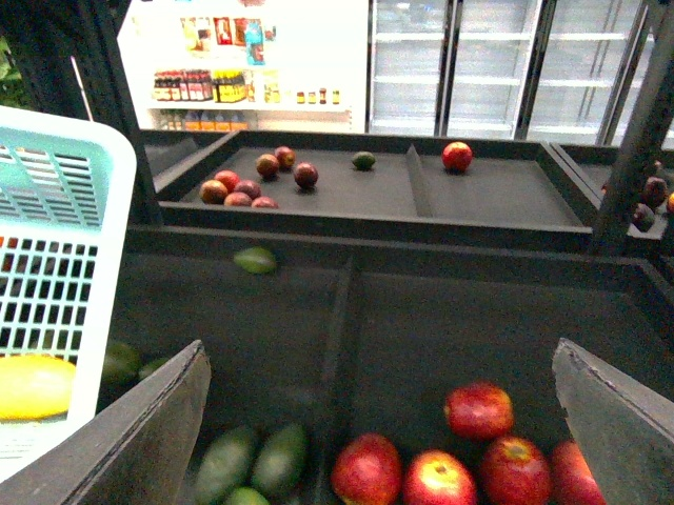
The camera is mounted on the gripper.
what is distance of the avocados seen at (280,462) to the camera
19.4 inches

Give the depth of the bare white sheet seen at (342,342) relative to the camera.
I don't see the bare white sheet anywhere in the frame.

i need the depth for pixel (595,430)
3.3 inches

